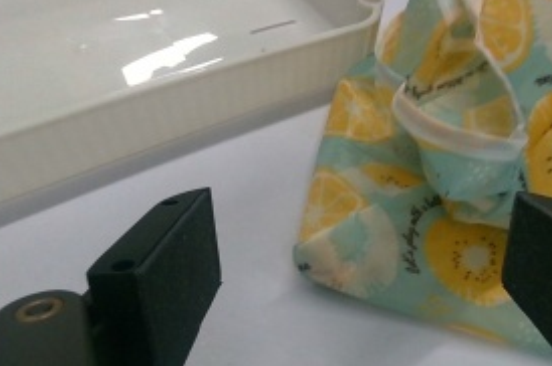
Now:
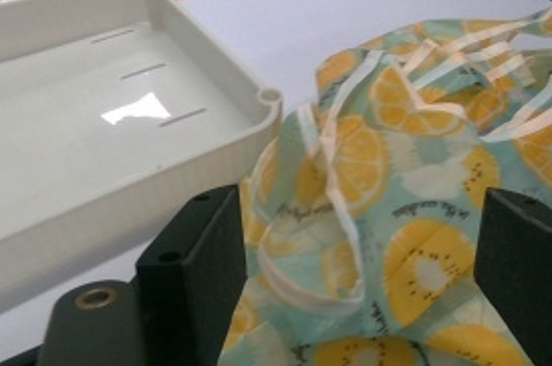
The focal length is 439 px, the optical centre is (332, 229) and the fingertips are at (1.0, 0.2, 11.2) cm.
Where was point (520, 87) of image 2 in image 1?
out of view
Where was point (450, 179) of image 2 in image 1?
out of view
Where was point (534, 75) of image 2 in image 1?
out of view
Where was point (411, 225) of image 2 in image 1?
out of view
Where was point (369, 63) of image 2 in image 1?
out of view
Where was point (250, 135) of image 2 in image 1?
[350, 32]
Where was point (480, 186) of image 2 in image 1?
out of view
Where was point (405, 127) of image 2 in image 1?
out of view
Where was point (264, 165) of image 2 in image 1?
[387, 39]
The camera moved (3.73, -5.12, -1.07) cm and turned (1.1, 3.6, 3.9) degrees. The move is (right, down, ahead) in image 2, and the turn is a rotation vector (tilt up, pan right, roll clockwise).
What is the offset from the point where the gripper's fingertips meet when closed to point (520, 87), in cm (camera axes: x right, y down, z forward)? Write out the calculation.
In image 1: out of view, so can't triangulate
Estimated depth ≈ 24.7 cm
Right of the camera ≈ 10.7 cm
Down from the camera ≈ -8.1 cm
From the fingertips = (right, down, depth) − fingertips = (10.7, -8.1, 24.7) − (1.0, 0.2, 11.2) = (9.7, -8.3, 13.5) cm
Would closing now pinch that exact spot? no
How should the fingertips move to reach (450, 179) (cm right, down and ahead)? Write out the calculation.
In image 1: out of view, so can't triangulate
Estimated depth ≈ 19.1 cm
Right of the camera = (x − centre x) × depth ÷ focal length = (450 − 332) × 19.1 ÷ 439 = 5.1 cm
Down from the camera = (y − centre y) × depth ÷ focal length = (179 − 229) × 19.1 ÷ 439 = -2.2 cm
From the fingertips = (right, down, depth) − fingertips = (5.1, -2.2, 19.1) − (1.0, 0.2, 11.2) = (4.1, -2.4, 7.9) cm
Would closing now pinch that exact spot? no
